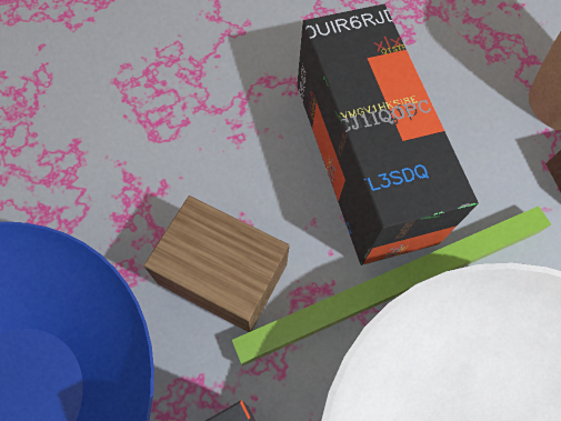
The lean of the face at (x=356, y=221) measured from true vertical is 0°.
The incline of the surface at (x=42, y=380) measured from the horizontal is 0°.
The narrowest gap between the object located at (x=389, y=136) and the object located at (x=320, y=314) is 0.5 cm.
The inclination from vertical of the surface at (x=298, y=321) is 90°.
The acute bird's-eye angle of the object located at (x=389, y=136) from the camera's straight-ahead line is 19°.
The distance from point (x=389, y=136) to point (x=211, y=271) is 11.7 cm.
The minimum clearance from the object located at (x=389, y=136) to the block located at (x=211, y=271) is 4.3 cm.
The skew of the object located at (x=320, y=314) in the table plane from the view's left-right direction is 24°.
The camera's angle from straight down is 23°.
